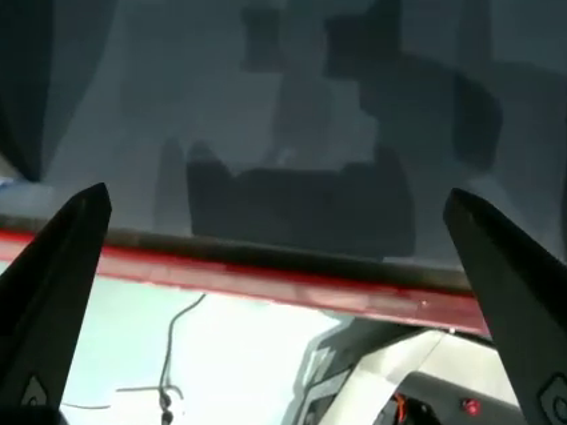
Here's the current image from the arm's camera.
Question: What's the depth of the spot at pixel <99, 83> in this frame? (in centimeters) Tell me briefly.
Answer: Estimated at 18.7 cm.

Question: Estimate the distance between the camera and the spot at pixel <23, 65>. (in centimeters) Answer in a sentence.
Answer: Its depth is about 19.1 cm.

Question: Can you tell how far the spot at pixel <162, 259> is from the camera? (in centimeters) Tell me briefly.
Answer: Roughly 18.6 cm from the viewpoint.

Question: Camera distance of the spot at pixel <271, 169>? (in centimeters) Answer in a sentence.
Answer: Its depth is about 18.2 cm.

Question: The spot at pixel <454, 132> — depth? (in centimeters) Answer in a sentence.
Answer: The spot at pixel <454, 132> sits about 17.9 cm away.

Question: How far is the spot at pixel <406, 259> from where the picture was taken? (in centimeters) Tell me briefly.
Answer: Estimated at 17.9 cm.

